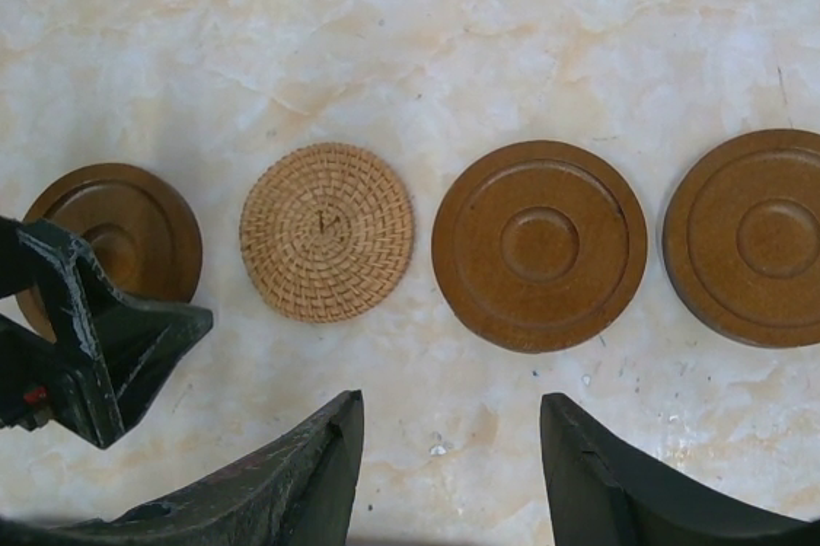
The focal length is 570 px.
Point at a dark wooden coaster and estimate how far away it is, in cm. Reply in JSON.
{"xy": [784, 232], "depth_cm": 28.2}
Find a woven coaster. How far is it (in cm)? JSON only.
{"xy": [328, 220], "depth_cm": 30.8}
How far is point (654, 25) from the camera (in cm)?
30.7
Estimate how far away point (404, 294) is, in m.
0.305
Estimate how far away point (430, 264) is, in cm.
30.6
